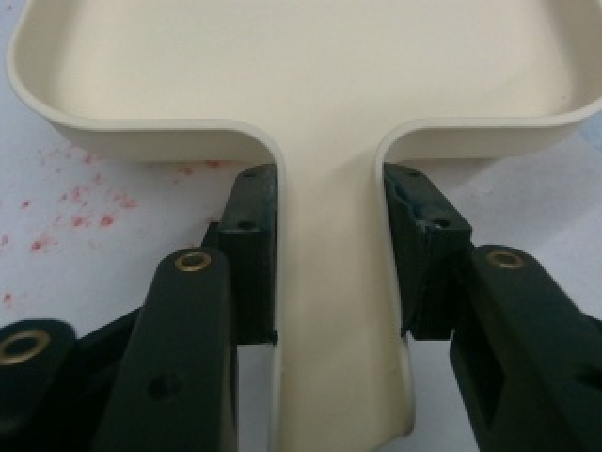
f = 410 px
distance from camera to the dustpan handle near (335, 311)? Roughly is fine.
10 cm
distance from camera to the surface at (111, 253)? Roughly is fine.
14 cm
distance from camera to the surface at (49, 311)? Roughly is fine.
13 cm
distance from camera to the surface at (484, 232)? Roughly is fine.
14 cm
